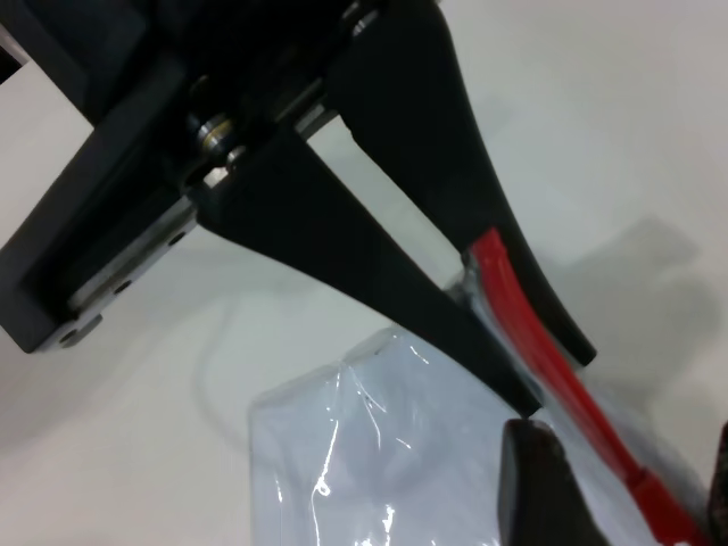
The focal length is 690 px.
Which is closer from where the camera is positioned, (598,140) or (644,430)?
(644,430)

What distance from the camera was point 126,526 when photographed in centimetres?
32.0

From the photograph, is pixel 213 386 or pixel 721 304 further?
pixel 213 386

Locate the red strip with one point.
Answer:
(502, 283)

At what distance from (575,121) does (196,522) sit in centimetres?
24.5

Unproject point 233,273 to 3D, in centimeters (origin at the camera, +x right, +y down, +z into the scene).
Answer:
(-6.6, -0.3, 36.9)

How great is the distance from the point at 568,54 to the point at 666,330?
0.153 metres

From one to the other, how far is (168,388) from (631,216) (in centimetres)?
23.1

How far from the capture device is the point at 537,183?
307mm

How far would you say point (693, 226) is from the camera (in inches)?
10.41

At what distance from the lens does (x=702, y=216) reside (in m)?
0.265

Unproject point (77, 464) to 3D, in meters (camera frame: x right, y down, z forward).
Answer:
(-0.142, 0.094, 0.353)

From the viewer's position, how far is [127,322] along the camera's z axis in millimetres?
389

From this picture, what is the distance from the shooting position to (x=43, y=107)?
0.567 meters

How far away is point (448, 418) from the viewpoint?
26.9cm

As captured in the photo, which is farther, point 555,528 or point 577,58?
point 577,58

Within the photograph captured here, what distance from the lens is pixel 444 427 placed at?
0.268m
